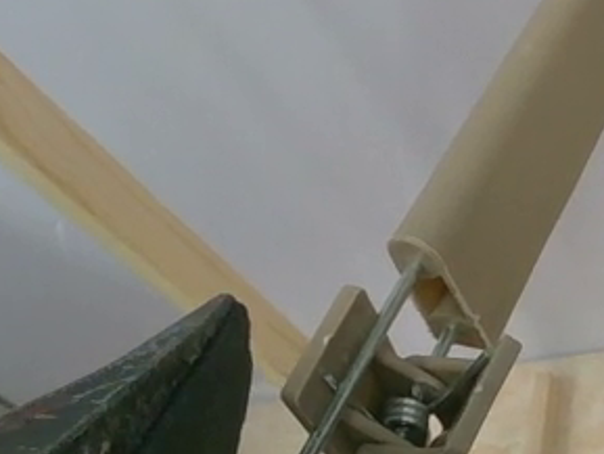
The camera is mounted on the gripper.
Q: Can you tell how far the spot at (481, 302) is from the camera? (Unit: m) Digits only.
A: 0.152
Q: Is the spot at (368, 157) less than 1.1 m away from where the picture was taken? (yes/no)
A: Yes.
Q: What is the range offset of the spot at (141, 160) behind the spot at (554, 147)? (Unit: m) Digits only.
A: 0.448
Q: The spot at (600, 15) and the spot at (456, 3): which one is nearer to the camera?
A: spot at (600, 15)
